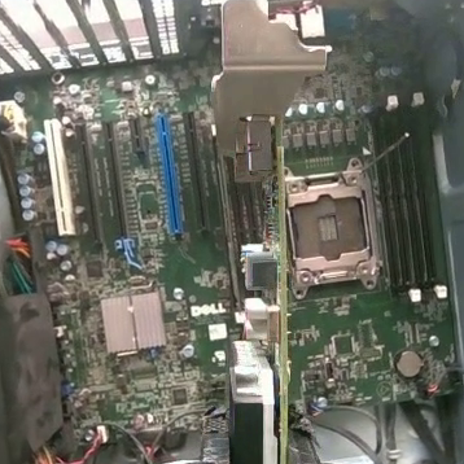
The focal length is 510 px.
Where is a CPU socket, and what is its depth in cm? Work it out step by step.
Pixel: (331, 213)
Edges: (323, 175), (337, 282)
Apparent size = sqrt((337 - 323)^2 + (282 - 175)^2) = 108 px
Real size ≈ 8.3 cm
Depth = focal length * real size / apparent size = 510 * 8.3 / 108 = 39.2 cm
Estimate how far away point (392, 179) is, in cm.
39.8
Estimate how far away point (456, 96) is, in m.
0.360
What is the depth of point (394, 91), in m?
0.396
